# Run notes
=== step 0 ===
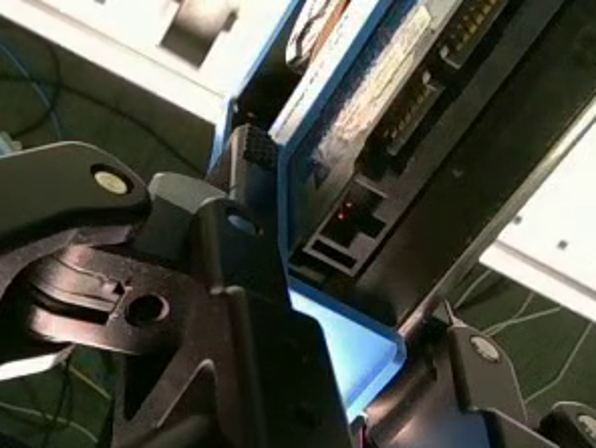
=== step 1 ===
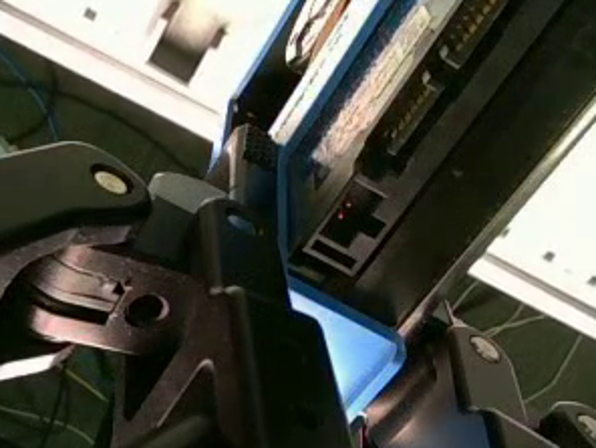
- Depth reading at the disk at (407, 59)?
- 13.4 cm
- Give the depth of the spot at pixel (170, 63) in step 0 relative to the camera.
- 52.5 cm
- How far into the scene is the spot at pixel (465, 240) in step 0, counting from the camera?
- 13.7 cm
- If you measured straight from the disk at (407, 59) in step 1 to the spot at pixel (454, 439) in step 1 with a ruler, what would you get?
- 6.1 cm
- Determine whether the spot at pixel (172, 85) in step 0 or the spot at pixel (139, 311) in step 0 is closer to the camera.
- the spot at pixel (139, 311) in step 0
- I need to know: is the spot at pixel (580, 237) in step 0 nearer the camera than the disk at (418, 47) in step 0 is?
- no
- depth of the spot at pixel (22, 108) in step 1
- 143.9 cm
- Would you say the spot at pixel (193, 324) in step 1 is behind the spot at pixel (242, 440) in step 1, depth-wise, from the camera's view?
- yes
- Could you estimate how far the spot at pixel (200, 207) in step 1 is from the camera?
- 12.5 cm
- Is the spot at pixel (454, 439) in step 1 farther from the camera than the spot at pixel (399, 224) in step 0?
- no
